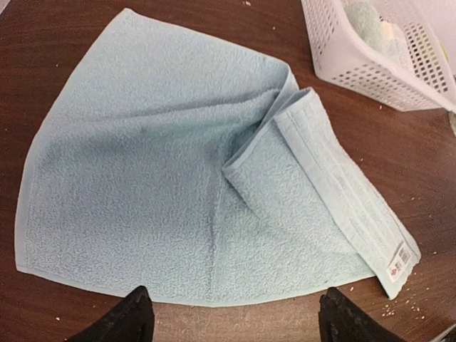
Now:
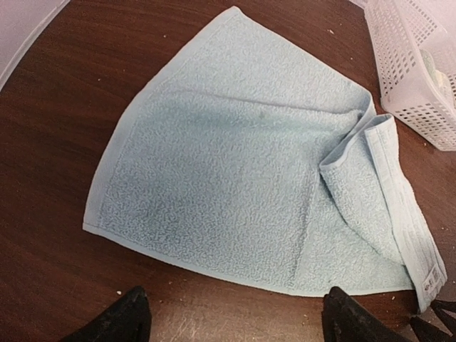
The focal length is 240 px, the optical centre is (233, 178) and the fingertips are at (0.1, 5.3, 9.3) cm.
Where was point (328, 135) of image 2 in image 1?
[237, 127]
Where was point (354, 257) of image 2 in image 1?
[287, 257]
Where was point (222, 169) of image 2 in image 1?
[117, 193]
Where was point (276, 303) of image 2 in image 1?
[200, 316]
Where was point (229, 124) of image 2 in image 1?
[117, 145]
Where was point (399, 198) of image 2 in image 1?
[336, 184]
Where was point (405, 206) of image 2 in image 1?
[348, 191]
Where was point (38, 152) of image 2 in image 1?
out of view
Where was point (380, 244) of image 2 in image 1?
[315, 241]
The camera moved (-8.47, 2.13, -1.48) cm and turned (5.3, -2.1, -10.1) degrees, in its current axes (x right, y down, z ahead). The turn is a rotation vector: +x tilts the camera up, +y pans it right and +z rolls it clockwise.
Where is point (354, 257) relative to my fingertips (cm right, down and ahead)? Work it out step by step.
In image 1: (287, 257)
Lens distortion: too large to triangulate
Depth ~ 22.4 cm
Right of the camera ~ 12.8 cm
Down from the camera ~ 8.5 cm
Offset = (right, down, depth) - fingertips = (12.8, 8.5, 22.4) - (0.1, 5.3, 9.3) = (12.7, 3.2, 13.1) cm
Between the fingers? no
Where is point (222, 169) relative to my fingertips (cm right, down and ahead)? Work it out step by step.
In image 1: (117, 193)
Lens distortion: too large to triangulate
Depth ~ 20.4 cm
Right of the camera = (x - centre x) * depth / focal length = (222 - 233) * 20.4 / 240 = -0.9 cm
Down from the camera = (y - centre y) * depth / focal length = (169 - 178) * 20.4 / 240 = -0.8 cm
Offset = (right, down, depth) - fingertips = (-0.9, -0.8, 20.4) - (0.1, 5.3, 9.3) = (-1.0, -6.1, 11.1) cm
Between the fingers? no
